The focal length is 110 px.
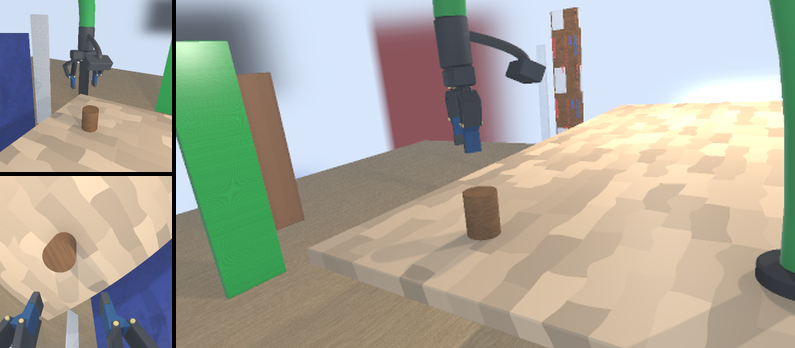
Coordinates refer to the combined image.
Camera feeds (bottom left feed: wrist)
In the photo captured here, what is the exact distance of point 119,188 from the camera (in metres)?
0.194

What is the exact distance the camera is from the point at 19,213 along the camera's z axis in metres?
0.202

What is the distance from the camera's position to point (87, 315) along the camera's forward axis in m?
1.680

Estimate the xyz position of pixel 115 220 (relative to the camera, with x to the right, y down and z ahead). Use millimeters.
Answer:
(65, -90, 225)

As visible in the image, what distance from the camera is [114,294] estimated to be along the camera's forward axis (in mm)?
717

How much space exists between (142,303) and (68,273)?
0.475 metres

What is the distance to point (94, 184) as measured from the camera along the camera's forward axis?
189 mm

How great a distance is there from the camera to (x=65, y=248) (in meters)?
0.171

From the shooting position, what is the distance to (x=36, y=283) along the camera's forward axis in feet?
0.933

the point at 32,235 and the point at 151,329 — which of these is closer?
the point at 32,235

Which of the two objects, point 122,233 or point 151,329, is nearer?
point 122,233

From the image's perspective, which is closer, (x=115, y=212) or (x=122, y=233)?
(x=115, y=212)

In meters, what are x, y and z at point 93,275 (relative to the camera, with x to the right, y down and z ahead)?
(0.019, 0.035, 0.283)

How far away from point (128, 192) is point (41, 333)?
2660mm

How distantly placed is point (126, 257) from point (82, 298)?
0.170 m

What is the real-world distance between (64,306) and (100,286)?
13.3cm

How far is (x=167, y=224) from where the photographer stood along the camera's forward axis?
231 mm
